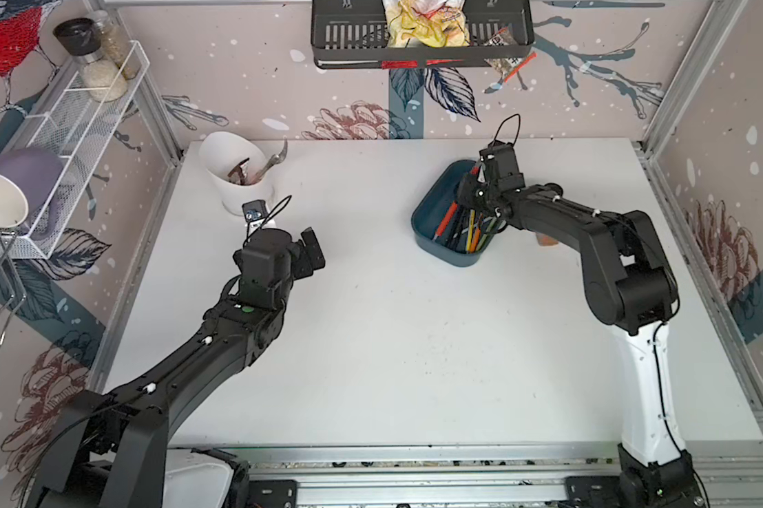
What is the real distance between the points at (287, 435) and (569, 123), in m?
0.938
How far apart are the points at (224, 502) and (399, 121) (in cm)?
86.3
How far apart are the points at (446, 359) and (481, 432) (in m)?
0.129
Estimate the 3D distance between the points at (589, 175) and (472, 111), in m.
0.317
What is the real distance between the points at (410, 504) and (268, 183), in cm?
63.6
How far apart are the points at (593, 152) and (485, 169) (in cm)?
46.9
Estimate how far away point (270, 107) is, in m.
1.198
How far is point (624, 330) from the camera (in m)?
0.614
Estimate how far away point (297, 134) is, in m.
1.259
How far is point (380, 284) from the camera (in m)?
0.998
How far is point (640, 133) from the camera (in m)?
1.259
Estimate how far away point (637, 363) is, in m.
0.625
